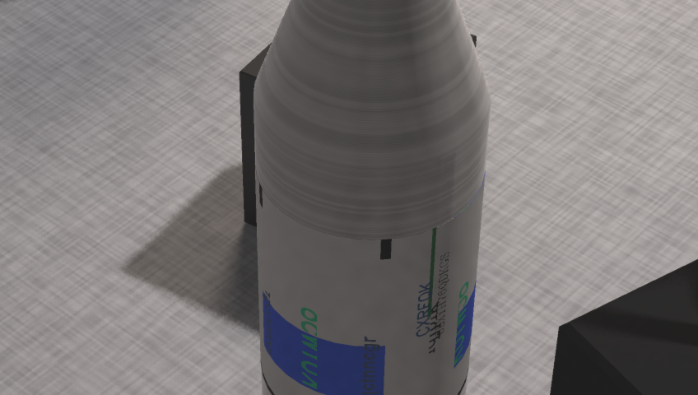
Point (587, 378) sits 50 cm from the camera.
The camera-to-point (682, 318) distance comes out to 50 cm.
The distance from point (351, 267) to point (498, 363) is 13 cm.
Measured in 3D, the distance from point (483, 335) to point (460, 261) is 12 cm.
